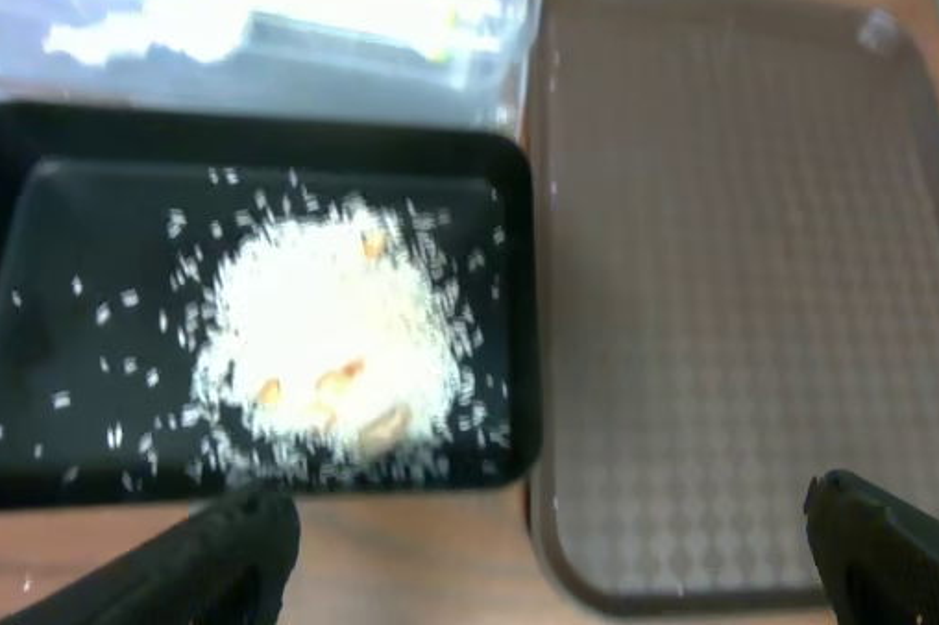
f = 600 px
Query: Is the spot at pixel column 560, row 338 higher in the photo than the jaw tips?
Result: Yes.
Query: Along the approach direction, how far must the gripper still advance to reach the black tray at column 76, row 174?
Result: 23.6cm.
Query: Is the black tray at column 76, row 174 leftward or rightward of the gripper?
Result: Left.
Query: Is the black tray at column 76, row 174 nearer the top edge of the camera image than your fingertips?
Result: Yes.
